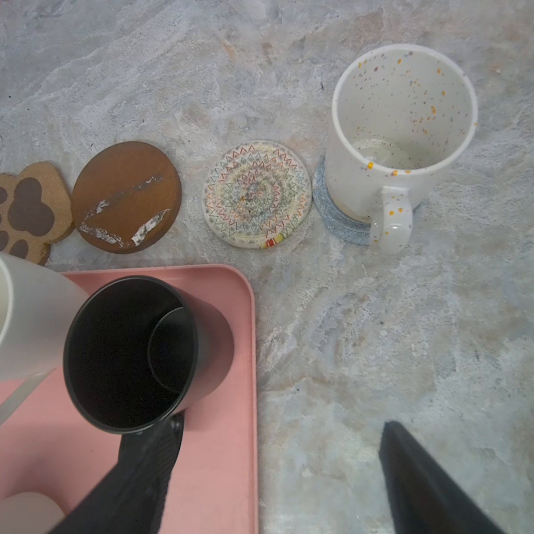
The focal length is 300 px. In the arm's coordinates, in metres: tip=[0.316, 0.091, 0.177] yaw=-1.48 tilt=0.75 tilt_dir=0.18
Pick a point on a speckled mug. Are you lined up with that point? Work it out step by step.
Speckled mug: pixel (404, 101)
Spot straight below the gripper: (297, 390)
Gap right in the picture ~ 0.088 m
Gap up in the picture ~ 0.208 m
Picture right, in the arm's axes = (cos(yaw), sin(yaw)) = (cos(-1.48), sin(-1.48)) = (0.091, -0.996)
Picture up, in the arm's axes = (-sin(yaw), cos(yaw)) = (0.996, 0.091)
Move = gap right * picture right + gap up * picture up = 0.088 * (0.091, -0.996) + 0.208 * (0.996, 0.091) = (0.215, -0.069) m
Goal = tip + move = (0.316, 0.091) + (0.215, -0.069) = (0.531, 0.022) m
Distance to move = sqrt(0.215**2 + (-0.069)**2) = 0.226 m
Lined up (within 0.02 m)? 0.226 >= 0.02, so no
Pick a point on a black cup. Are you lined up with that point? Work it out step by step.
Black cup: pixel (149, 343)
Spot straight below the gripper: (297, 390)
Gap right in the picture ~ -0.129 m
Gap up in the picture ~ 0.036 m
Picture right, in the arm's axes = (cos(yaw), sin(yaw)) = (cos(-1.48), sin(-1.48)) = (0.091, -0.996)
Picture up, in the arm's axes = (-sin(yaw), cos(yaw)) = (0.996, 0.091)
Move = gap right * picture right + gap up * picture up = -0.129 * (0.091, -0.996) + 0.036 * (0.996, 0.091) = (0.024, 0.132) m
Goal = tip + move = (0.316, 0.091) + (0.024, 0.132) = (0.340, 0.223) m
Distance to move = sqrt(0.024**2 + 0.132**2) = 0.134 m
Lined up (within 0.02 m)? 0.134 >= 0.02, so no
